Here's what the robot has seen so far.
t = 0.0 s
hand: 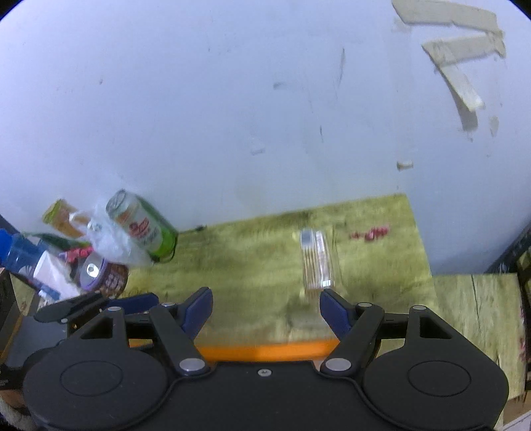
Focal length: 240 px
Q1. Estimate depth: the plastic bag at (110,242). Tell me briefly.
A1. Approximately 40.9 cm.

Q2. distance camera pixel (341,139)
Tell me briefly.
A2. 31.2 cm.

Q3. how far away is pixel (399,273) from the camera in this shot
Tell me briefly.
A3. Approximately 31.4 cm.

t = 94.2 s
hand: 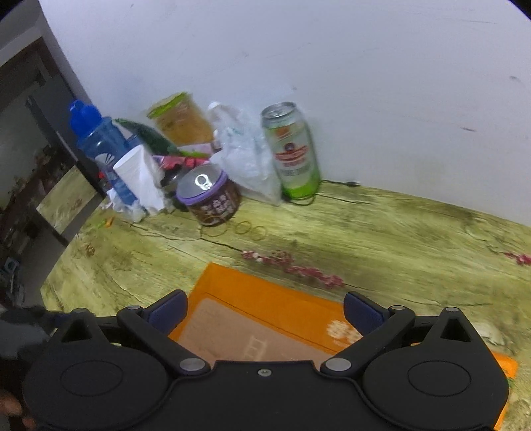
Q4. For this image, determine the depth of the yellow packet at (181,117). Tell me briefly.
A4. Maybe 47.6 cm.

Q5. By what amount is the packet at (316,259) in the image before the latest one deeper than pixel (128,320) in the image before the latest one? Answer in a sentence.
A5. The packet at (316,259) in the image before the latest one is farther by 24.4 cm.

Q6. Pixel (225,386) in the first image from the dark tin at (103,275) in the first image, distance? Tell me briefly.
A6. Straight line: 50.7 cm.

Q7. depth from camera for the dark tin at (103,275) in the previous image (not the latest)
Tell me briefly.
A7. Roughly 43.1 cm.

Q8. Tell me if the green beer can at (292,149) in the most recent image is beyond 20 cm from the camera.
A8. yes

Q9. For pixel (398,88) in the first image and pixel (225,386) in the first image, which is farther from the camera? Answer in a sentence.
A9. I think pixel (398,88) in the first image.

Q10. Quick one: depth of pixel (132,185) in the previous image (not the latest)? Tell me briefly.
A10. Depth: 40.0 cm.

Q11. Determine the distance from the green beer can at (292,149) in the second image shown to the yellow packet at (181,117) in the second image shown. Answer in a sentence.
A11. My estimate is 28.7 cm.

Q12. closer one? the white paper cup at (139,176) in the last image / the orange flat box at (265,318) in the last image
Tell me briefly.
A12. Looks like the orange flat box.

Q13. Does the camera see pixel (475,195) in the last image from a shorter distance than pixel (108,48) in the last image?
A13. yes

